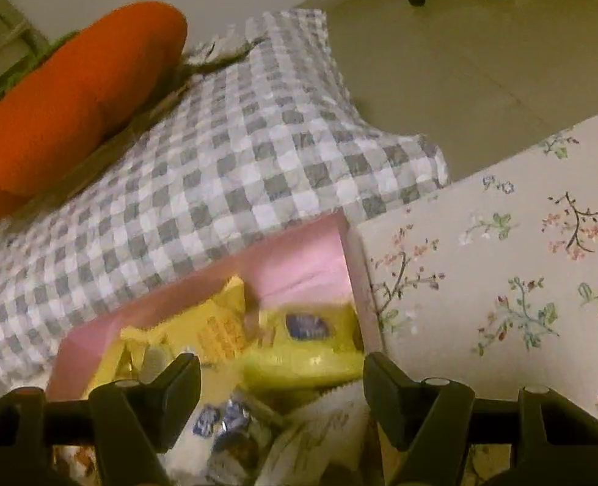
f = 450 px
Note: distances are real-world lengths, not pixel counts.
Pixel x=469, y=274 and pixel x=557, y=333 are 6.7 centimetres apart.
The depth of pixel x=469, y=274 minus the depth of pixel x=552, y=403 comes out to 17.7 centimetres.
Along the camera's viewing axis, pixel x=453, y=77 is 105.9 centimetres out.
